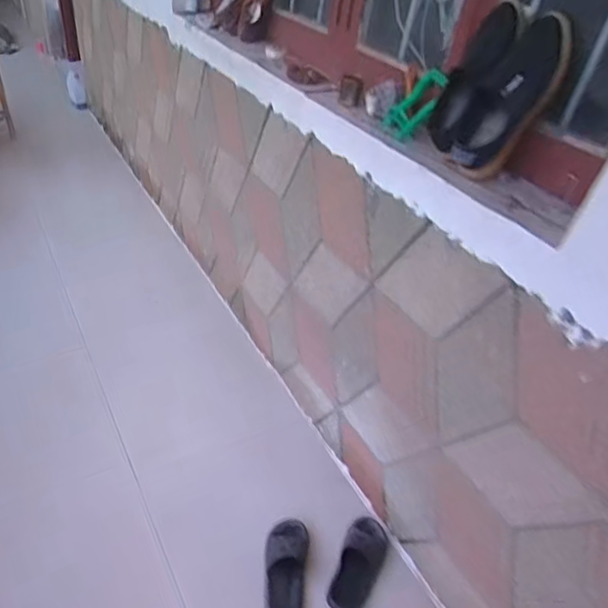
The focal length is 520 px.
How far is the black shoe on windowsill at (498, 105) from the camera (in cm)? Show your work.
Opposite edges: (562, 12), (451, 163)
Real span ≈ 34.4 cm
Span in the image = √((562 − 451)² + (163 − 12)²) = 187 px
Distance from the camera = focal length × real span ÷ span in the image = 520 × 34.4 ÷ 187 = 95.7 cm
